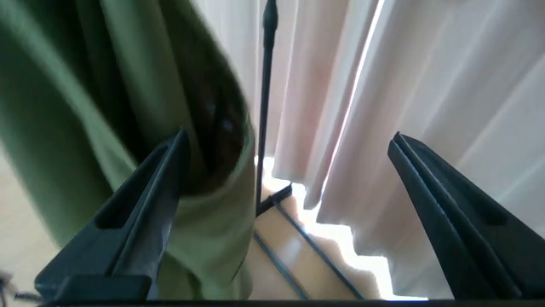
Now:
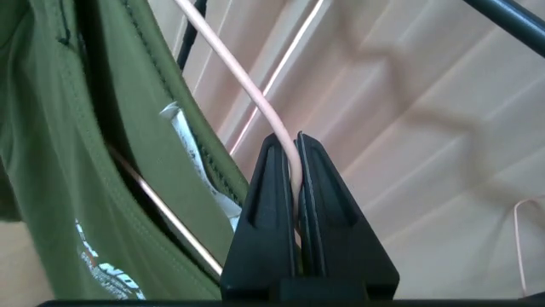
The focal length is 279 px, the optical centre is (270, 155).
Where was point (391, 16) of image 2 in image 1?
out of view
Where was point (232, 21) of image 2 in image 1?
[303, 15]
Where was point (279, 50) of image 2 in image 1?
[360, 24]
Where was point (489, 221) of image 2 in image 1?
out of view
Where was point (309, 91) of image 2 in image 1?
[407, 56]
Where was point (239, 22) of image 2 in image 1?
[310, 13]
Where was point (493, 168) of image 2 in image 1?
out of view
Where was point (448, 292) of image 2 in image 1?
out of view
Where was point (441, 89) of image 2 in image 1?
out of view
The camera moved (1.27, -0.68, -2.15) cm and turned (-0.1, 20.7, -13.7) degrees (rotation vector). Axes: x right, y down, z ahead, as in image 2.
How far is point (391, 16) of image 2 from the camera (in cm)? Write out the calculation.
Same point in image 1: out of view, so can't triangulate
Depth ≈ 49.5 cm
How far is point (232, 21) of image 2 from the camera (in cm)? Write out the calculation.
Same point in image 1: (303, 15)
Lens distortion: small
Without the rotation = (303, 15) rotated by (0.1, -20.7, 13.7) degrees = (235, 14)
Parallax in y = 14 − 21 = -7 px, too small to triangulate
Depth ≈ 69.1 cm
